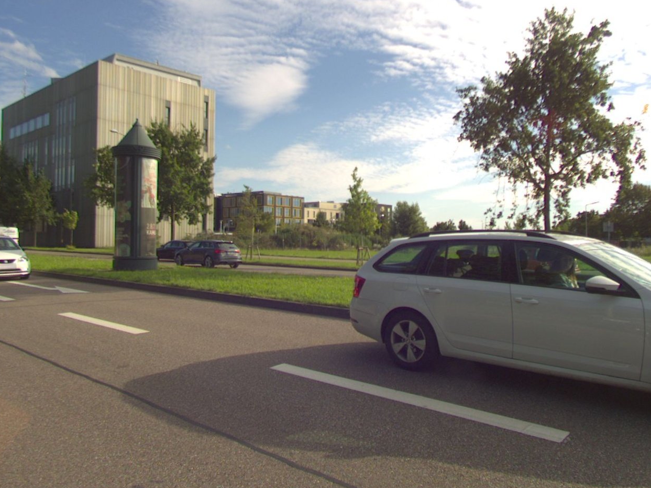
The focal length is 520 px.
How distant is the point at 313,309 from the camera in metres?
9.56

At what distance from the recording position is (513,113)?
2102cm

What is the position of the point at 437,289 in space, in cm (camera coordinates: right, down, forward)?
(113, 45, 530)

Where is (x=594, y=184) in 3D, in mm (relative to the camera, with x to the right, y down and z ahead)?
(11678, -2545, 22540)

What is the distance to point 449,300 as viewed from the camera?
205 inches

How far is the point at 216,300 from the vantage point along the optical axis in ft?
37.9

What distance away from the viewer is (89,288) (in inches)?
595

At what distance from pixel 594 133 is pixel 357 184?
12103 mm

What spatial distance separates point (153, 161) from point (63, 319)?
1054 centimetres

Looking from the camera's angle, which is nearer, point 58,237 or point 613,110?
point 613,110

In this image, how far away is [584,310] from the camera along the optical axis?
4.36 m

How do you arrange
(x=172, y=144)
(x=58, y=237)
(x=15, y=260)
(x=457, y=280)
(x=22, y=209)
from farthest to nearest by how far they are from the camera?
(x=58, y=237) > (x=22, y=209) > (x=172, y=144) > (x=15, y=260) > (x=457, y=280)

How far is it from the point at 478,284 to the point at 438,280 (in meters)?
0.44

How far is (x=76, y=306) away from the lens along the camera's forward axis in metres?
11.2

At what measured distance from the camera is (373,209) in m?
28.5

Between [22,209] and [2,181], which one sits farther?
[2,181]

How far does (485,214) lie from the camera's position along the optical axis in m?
23.9

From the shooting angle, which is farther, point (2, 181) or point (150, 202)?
point (2, 181)

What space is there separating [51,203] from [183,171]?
1253 inches

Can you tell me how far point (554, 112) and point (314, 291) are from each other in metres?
14.4

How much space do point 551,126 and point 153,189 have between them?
628 inches

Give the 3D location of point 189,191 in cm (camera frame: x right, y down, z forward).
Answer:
(-1048, -396, 4031)

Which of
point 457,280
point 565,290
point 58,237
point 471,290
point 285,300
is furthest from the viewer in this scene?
point 58,237
